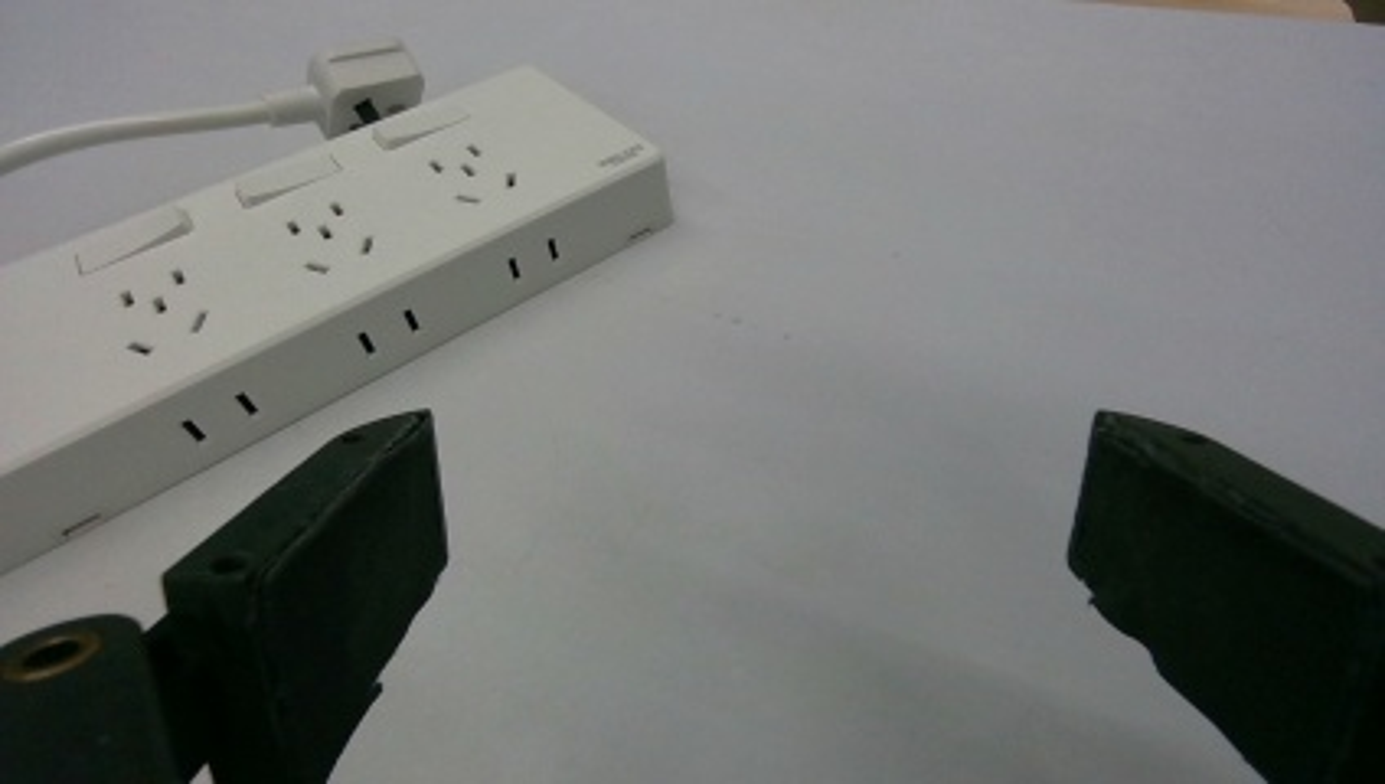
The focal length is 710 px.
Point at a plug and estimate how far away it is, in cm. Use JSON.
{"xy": [364, 76], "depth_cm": 24.3}
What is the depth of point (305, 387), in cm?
17.9
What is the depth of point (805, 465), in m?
0.162
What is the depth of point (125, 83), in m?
0.330
